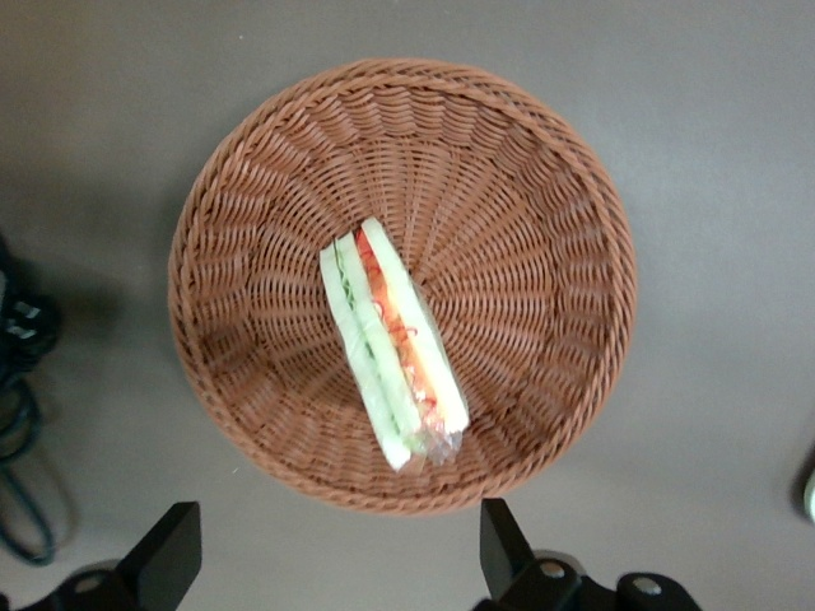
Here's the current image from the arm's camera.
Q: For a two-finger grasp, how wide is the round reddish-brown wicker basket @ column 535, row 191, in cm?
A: 28.9
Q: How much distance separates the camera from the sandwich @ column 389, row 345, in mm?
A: 276
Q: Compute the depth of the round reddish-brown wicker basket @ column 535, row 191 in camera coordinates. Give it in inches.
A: 12.9
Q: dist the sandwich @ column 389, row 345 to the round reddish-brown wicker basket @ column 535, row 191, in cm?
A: 14.6
